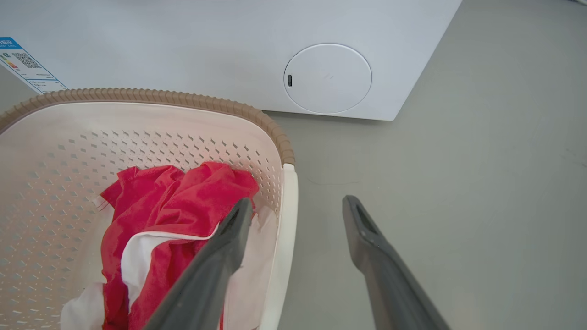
(1) Width across the round cover, please. Use m. Reply in plain English.
Solution: The width of the round cover is 0.122 m.
(2) Could you check which is nearer to the camera, the round cover or the laundry basket? Reply in plain English.
Solution: Of the round cover and the laundry basket, nearest the camera position is the laundry basket.
(3) How far from the crumpled red garment is the white washing machine? Use m. Reply in plain English.
Solution: A straight line from the white washing machine to the crumpled red garment would be 0.222 m long.
(4) What is the true 3D distance from the laundry basket to the round cover? Use m. Reply in plain English.
Solution: Straight-line distance, the laundry basket to the round cover: 0.234 m.
